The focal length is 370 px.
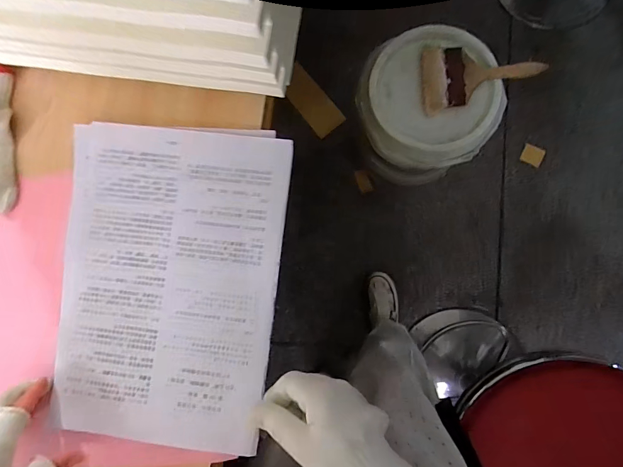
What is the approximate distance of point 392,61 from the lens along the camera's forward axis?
0.71 meters

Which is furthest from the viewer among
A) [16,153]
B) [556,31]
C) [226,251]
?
[556,31]

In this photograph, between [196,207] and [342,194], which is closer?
[196,207]

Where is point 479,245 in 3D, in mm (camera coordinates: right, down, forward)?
(526, 38, 1150)

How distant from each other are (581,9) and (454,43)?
0.81 meters

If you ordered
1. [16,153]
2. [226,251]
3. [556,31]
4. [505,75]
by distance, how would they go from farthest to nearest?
[556,31] > [505,75] > [16,153] > [226,251]

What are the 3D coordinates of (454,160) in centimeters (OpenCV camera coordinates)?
(27.5, -14.2, 70.8)

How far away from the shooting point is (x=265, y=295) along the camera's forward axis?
1.142 feet

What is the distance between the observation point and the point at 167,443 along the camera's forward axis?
343 mm

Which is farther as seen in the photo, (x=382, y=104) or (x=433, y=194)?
(x=433, y=194)

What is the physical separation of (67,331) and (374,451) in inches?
12.17

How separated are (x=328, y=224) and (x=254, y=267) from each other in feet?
2.61

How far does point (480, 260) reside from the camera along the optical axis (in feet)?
3.76

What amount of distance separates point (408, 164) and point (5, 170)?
2.033 feet

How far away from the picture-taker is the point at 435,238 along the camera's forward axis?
3.835 ft

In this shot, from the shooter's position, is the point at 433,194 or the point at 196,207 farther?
the point at 433,194

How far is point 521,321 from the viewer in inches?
46.91

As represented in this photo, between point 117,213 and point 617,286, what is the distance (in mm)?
1245

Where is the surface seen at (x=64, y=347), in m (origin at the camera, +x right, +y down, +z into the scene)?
(-0.242, 0.112, 0.360)

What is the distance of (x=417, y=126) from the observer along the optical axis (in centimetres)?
70.6

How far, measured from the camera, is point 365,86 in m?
0.72

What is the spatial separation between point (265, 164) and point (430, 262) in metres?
0.93

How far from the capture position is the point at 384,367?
2.327 ft
